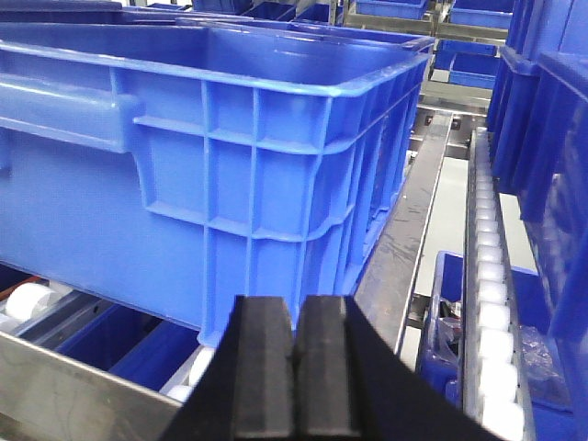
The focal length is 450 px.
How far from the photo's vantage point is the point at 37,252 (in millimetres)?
315

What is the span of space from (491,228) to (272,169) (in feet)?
1.216

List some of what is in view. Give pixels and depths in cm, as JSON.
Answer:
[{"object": "steel rail", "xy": [409, 239], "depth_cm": 42.4}, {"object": "large blue box", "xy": [231, 156], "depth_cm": 23.1}]

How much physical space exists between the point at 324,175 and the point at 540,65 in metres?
0.399

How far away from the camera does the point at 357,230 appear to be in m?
0.338

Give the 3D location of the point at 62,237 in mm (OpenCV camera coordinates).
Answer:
(-152, 21, 301)

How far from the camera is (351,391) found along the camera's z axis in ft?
0.263

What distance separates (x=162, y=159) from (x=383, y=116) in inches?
6.19

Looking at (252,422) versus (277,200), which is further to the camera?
(277,200)

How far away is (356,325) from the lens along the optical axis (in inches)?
3.83

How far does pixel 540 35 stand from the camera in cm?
55.8

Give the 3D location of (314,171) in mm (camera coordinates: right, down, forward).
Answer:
(10, -16, 220)

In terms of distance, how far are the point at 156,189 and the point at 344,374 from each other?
7.78 inches

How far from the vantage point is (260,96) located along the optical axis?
207 millimetres

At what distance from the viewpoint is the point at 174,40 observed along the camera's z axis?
58.7cm

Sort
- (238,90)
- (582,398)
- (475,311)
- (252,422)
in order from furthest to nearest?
(475,311), (582,398), (238,90), (252,422)

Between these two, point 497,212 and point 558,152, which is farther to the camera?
point 497,212

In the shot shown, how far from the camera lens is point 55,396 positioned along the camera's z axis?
0.801 ft
